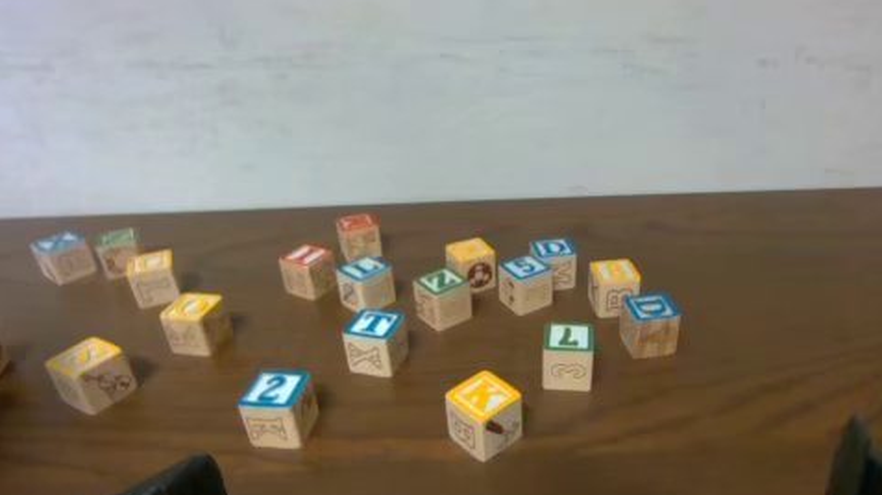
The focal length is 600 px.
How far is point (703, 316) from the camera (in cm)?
43.6
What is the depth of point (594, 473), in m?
0.31
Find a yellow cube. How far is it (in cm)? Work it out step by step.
Location: (198, 327)
Endpoints: (196, 292), (196, 355)
Size in the image = 355 − 292 = 63 px
Actual size ≈ 4.2 cm
Depth = focal length × actual size / size in the image = 600 × 4.2 / 63 = 40.0 cm
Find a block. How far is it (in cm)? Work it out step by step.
Location: (485, 423)
Endpoints: (464, 382), (506, 448)
Size in the image = √((506 − 464)² + (448 − 382)²) = 78 px
Actual size ≈ 4.1 cm
Depth = focal length × actual size / size in the image = 600 × 4.1 / 78 = 31.5 cm
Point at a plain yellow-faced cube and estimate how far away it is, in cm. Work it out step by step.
Location: (91, 374)
Endpoints: (76, 346), (108, 405)
Size in the image = √((108 − 76)² + (405 − 346)²) = 67 px
Actual size ≈ 3.9 cm
Depth = focal length × actual size / size in the image = 600 × 3.9 / 67 = 34.9 cm
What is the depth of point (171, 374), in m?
0.38
